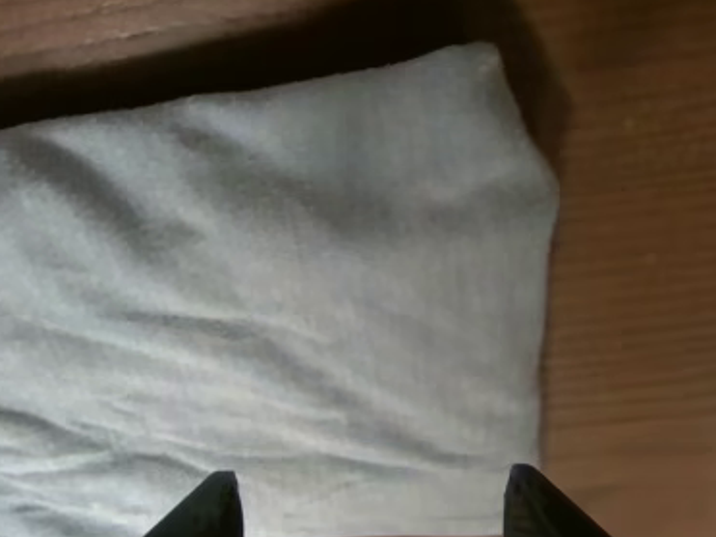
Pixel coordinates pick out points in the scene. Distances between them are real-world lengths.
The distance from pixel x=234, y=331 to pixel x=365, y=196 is 4.7 cm.
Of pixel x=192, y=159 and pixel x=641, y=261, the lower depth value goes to pixel x=192, y=159.
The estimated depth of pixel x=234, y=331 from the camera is 14.9 cm.
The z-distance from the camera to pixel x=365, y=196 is 13.0 cm.
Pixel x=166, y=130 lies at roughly 12.6 cm from the camera.
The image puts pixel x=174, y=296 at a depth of 14.3 cm.
